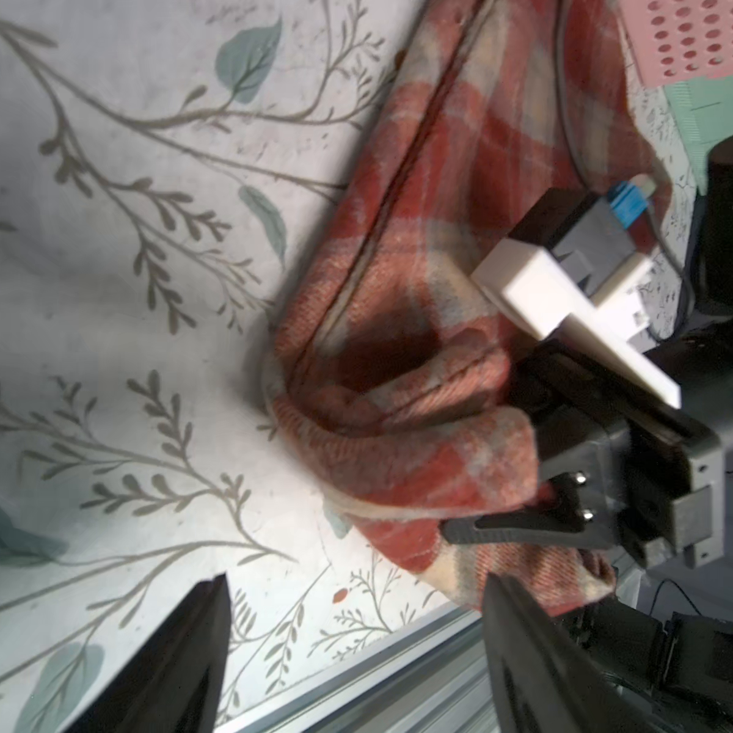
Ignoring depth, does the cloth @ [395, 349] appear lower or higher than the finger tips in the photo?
higher
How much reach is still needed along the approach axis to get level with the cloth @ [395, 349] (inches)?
~3.4 inches
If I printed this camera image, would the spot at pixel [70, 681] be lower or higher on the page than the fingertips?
lower
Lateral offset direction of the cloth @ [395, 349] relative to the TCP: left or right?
right
